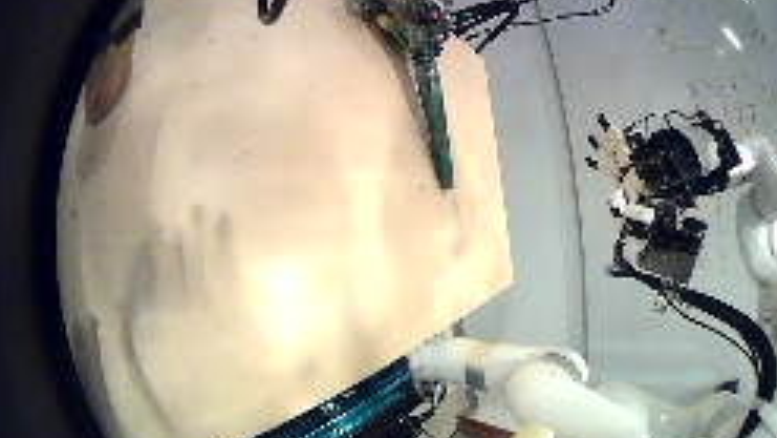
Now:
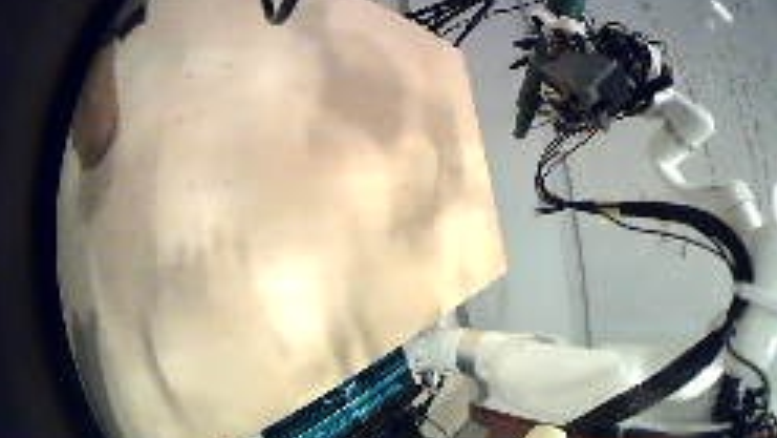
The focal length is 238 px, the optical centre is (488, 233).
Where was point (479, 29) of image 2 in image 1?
[501, 37]
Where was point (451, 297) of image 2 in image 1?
[455, 308]
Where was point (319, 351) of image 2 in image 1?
[320, 357]
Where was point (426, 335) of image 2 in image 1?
[430, 345]
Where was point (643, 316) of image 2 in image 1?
[641, 336]
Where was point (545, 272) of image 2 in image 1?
[546, 286]
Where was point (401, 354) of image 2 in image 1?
[403, 364]
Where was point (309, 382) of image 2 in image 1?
[308, 390]
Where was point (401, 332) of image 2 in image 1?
[406, 340]
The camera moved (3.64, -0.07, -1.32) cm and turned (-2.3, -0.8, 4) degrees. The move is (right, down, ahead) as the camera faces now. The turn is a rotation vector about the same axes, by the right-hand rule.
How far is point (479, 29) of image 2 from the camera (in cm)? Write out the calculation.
Same point in image 1: (501, 37)
Lens distortion: too large to triangulate
Estimated depth ≈ 112.3 cm
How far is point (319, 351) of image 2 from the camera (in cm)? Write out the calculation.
Same point in image 1: (320, 357)
Lens distortion: too large to triangulate
Estimated depth ≈ 27.8 cm
